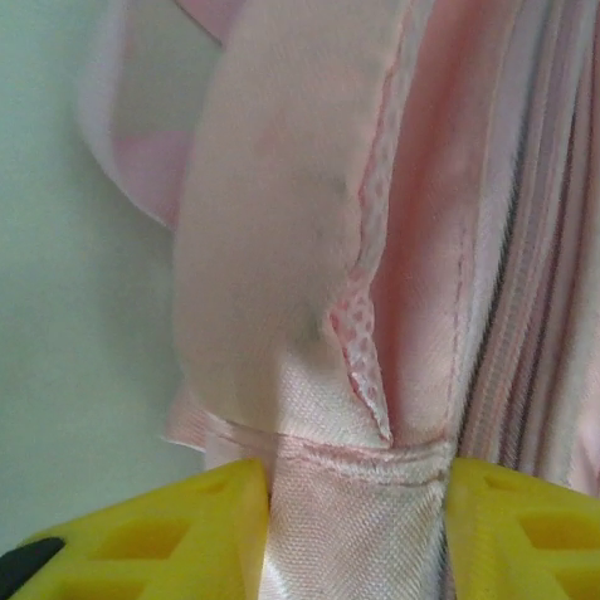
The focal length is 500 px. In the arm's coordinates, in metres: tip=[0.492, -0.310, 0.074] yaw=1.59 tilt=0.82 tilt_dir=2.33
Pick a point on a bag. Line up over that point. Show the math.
Bag: pixel (360, 528)
Where the gripper would land: (356, 485)
Error right in the image ≈ -0.003 m
Error up in the image ≈ -0.006 m
Image right, in the arm's axes = (cos(yaw), sin(yaw)) = (cos(1.59), sin(1.59)) = (-0.019, 1.000)
Image up, in the arm's axes = (-sin(yaw), cos(yaw)) = (-1.000, -0.019)
Move = error right × image right + error up × image up = -0.003 × (-0.019, 1.000) + (-0.006) × (-1.000, -0.019) = (0.006, -0.003) m
New position = tip + move = (0.492, -0.310) + (0.006, -0.003) = (0.498, -0.313) m
Length of the move = √(0.006² + (-0.003)²) = 0.007 m
Lined up before the move (within 0.02 m)? 0.007 < 0.02, so yes
